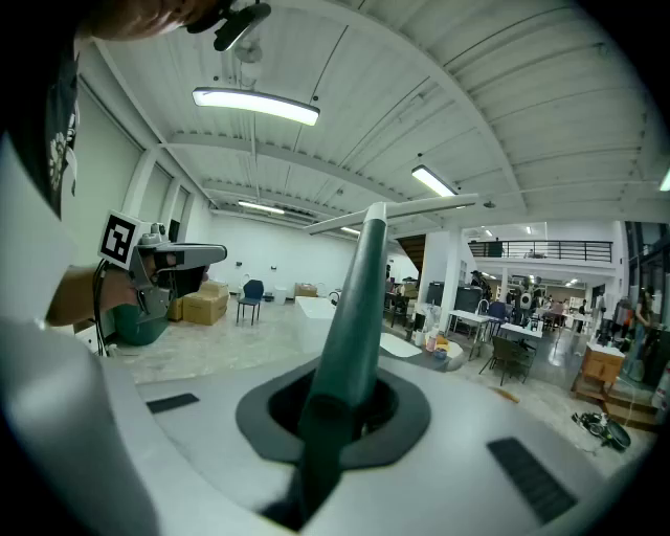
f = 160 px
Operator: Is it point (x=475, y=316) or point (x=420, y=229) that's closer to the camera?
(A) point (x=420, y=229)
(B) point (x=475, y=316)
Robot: B
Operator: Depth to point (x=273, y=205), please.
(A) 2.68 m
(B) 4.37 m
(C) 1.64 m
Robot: B
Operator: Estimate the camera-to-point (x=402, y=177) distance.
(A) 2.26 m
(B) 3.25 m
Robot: A
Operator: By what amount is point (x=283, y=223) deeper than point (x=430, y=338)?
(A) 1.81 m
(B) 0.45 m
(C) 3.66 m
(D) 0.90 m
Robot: C
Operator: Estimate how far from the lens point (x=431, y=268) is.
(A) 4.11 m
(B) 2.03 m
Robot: A
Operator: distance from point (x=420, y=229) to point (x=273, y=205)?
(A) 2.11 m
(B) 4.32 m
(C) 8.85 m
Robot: B
